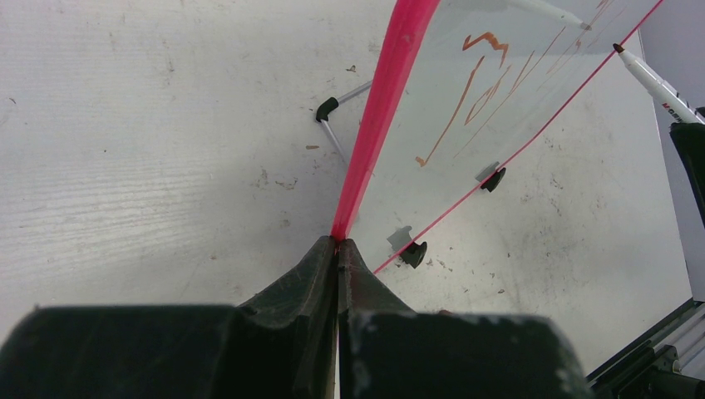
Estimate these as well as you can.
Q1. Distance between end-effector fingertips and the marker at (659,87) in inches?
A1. About 8.7 inches

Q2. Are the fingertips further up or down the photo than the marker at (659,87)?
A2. Down

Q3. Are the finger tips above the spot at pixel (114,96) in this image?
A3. No

